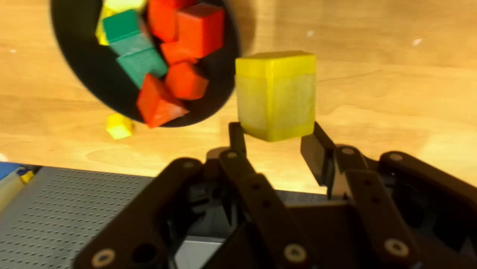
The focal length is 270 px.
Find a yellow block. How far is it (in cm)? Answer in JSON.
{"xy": [276, 98], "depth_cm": 13.8}
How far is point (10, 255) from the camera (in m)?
0.869
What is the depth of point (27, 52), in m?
0.348
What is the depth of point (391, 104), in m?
0.302
